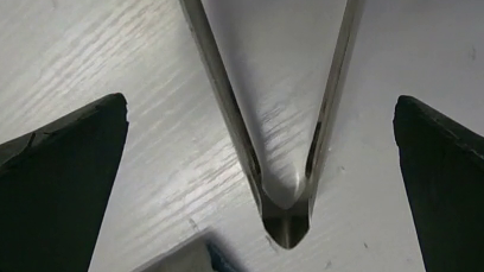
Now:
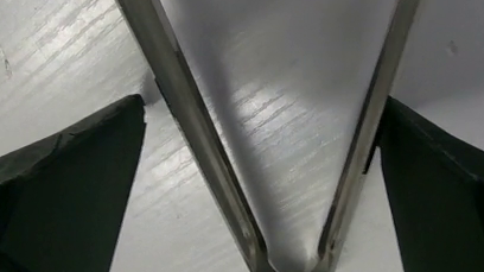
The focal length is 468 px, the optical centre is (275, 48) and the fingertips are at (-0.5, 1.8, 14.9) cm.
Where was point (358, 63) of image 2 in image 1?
out of view
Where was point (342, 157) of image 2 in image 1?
[323, 84]
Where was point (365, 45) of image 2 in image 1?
out of view
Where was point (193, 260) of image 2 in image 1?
[207, 187]
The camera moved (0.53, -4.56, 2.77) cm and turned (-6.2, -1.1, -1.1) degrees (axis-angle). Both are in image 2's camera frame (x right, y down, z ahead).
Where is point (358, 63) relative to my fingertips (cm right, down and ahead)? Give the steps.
In image 1: out of view, so can't triangulate
Depth ~ 14.4 cm
Right of the camera = (x - centre x) * depth / focal length = (358 - 275) * 14.4 / 468 = 2.6 cm
Down from the camera = (y - centre y) * depth / focal length = (63 - 48) * 14.4 / 468 = 0.5 cm
Offset = (right, down, depth) - fingertips = (2.6, 0.5, 14.4) - (-0.5, 1.8, 14.9) = (3.1, -1.3, -0.5) cm
Between the fingers? maybe
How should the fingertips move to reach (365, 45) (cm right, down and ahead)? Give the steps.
In image 1: out of view, so can't triangulate
Depth ~ 14.2 cm
Right of the camera = (x - centre x) * depth / focal length = (365 - 275) * 14.2 / 468 = 2.7 cm
Down from the camera = (y - centre y) * depth / focal length = (45 - 48) * 14.2 / 468 = -0.1 cm
Offset = (right, down, depth) - fingertips = (2.7, -0.1, 14.2) - (-0.5, 1.8, 14.9) = (3.2, -1.9, -0.7) cm
Between the fingers? maybe
